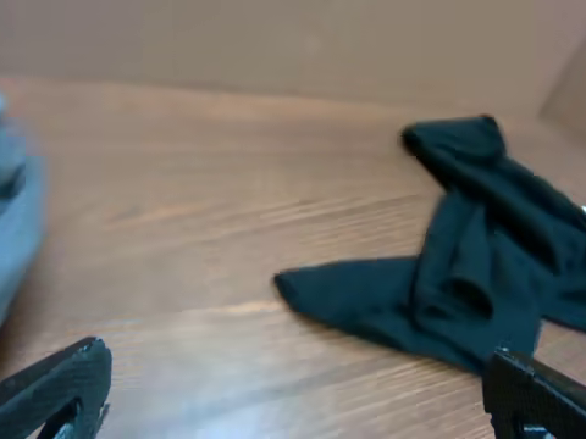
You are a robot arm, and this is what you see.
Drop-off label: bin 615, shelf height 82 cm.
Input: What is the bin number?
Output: The bin number is 615.
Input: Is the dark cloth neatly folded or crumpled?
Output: The dark cloth is crumpled.
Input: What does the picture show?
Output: A crumpled dark teal cloth lies on a brown wood-look surface, with part of a blue-grey item at the left edge and black gripper fingers at the bottom corners.
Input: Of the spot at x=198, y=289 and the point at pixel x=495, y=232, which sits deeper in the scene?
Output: the point at pixel x=495, y=232
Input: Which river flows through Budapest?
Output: The Danube
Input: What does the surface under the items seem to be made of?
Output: Wood or a wood-look material
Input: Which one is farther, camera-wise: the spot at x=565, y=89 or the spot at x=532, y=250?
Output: the spot at x=565, y=89
